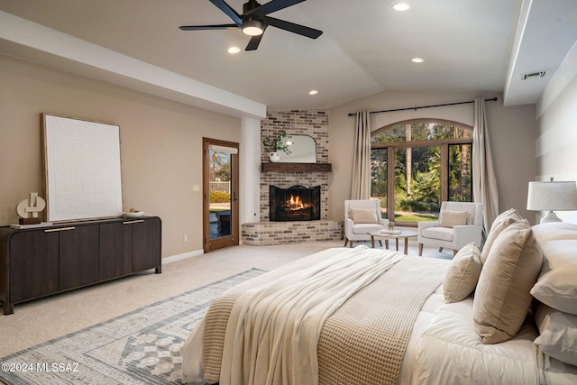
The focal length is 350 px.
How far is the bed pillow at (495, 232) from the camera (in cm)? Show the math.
Endpoints: (519, 214), (480, 259)
Real span ≈ 37.7 cm
Span in the image = √((519 - 480)² + (259 - 214)²) = 60 px
Distance = focal length × real span / span in the image = 350 × 37.7 / 60 = 219.9 cm
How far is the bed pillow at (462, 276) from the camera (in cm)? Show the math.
Endpoints: (473, 242), (453, 302)
Real span ≈ 35.9 cm
Span in the image = √((473 - 453)² + (302 - 242)²) = 63 px
Distance = focal length × real span / span in the image = 350 × 35.9 / 63 = 199.4 cm
